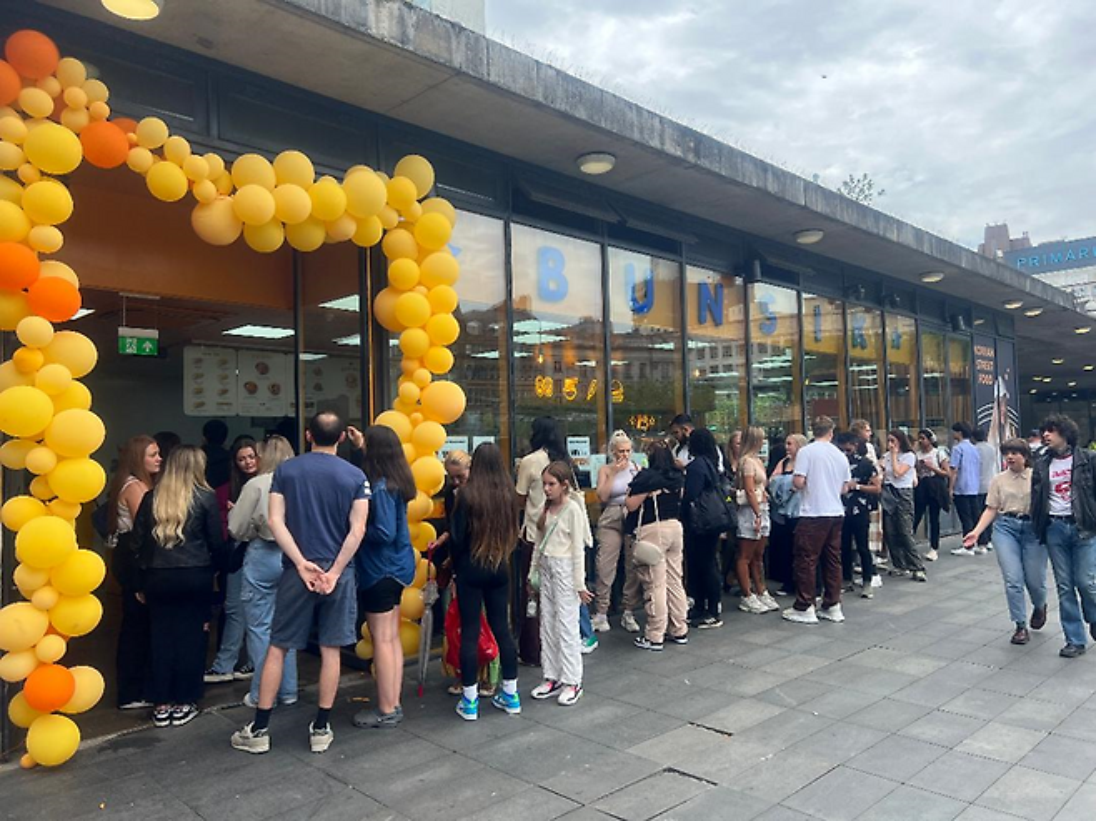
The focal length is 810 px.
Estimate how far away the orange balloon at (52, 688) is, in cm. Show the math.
Edge pixels: (22, 689), (75, 689)
Actual span ≈ 25.5 cm
Apparent span = 75 - 22 = 53 px
Depth = focal length * actual span / apparent span = 810 * 25.5 / 53 = 389.7 cm
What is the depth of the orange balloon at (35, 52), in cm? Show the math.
Edge pixels: (3, 55), (60, 55)
Actual span ≈ 28.1 cm
Apparent span = 60 - 3 = 57 px
Depth = focal length * actual span / apparent span = 810 * 28.1 / 57 = 399.3 cm
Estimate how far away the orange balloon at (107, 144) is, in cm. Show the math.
Edge pixels: (81, 144), (129, 144)
Actual span ≈ 25.1 cm
Apparent span = 129 - 81 = 48 px
Depth = focal length * actual span / apparent span = 810 * 25.1 / 48 = 423.6 cm
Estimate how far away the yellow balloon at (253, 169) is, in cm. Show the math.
Edge pixels: (230, 172), (274, 172)
Actual span ≈ 25.4 cm
Apparent span = 274 - 230 = 44 px
Depth = focal length * actual span / apparent span = 810 * 25.4 / 44 = 467.6 cm
